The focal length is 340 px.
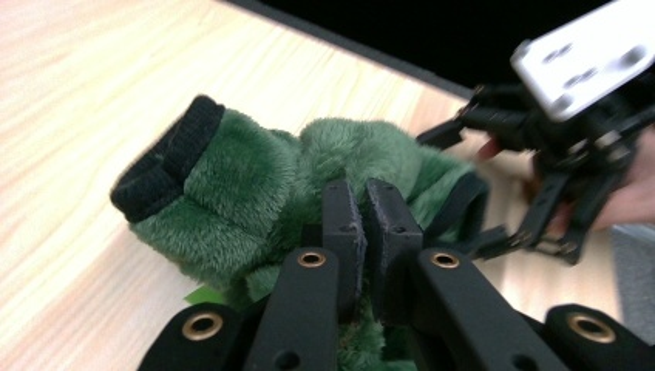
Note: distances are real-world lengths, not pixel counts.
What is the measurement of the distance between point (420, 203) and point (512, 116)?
5.67 inches

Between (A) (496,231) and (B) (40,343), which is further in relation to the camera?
(A) (496,231)

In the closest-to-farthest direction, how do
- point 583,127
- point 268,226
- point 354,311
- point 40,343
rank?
point 354,311 < point 268,226 < point 40,343 < point 583,127

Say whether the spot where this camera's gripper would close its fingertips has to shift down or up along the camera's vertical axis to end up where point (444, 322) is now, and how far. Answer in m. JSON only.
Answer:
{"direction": "down", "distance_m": 0.017}

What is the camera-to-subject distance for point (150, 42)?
32.3cm

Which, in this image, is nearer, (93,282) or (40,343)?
(40,343)

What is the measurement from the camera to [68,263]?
19.2 centimetres

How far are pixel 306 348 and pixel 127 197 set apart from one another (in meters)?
0.09

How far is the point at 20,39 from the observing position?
297 mm

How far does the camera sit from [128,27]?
1.091ft

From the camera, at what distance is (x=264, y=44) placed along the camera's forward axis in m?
0.35

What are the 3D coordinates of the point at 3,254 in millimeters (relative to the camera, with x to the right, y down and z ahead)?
(-183, 39, 189)

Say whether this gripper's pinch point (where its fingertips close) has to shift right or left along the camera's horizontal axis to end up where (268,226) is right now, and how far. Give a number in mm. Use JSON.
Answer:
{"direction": "left", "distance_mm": 32}

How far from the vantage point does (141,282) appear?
19.2 centimetres

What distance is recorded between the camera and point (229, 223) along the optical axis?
0.402ft

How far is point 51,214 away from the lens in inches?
8.15

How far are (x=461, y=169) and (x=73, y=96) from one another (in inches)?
11.64

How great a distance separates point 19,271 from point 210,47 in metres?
0.24

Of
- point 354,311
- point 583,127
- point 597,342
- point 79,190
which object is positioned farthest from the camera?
point 79,190

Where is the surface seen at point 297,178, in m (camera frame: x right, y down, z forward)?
(-0.012, -0.003, 0.135)

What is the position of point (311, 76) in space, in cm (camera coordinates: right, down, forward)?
(-1.6, -10.9, 33.5)

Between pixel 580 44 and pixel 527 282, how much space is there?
0.16m

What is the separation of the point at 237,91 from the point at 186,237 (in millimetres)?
215

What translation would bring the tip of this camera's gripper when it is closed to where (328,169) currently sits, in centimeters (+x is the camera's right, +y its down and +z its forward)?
(-0.9, -1.4, 2.3)

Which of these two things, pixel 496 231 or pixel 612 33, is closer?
pixel 612 33

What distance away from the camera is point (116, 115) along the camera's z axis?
26.3 cm

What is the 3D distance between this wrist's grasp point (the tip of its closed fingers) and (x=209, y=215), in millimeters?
53
